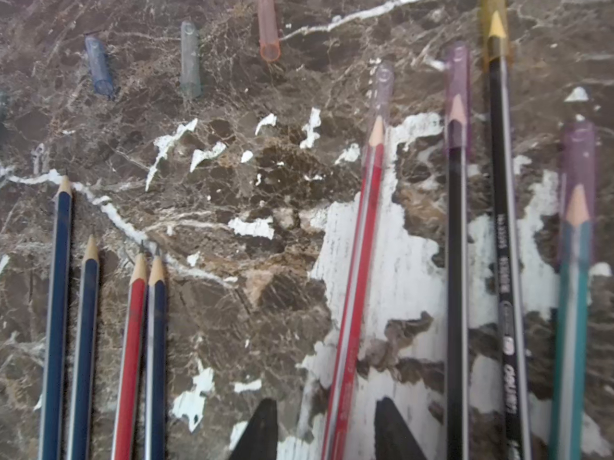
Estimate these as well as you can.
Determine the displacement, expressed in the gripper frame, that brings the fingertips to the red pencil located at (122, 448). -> Left by 79 millimeters, down by 38 millimeters and forward by 14 millimeters.
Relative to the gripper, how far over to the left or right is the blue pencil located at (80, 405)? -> Left by 103 millimeters.
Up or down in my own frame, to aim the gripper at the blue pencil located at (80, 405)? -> Down.
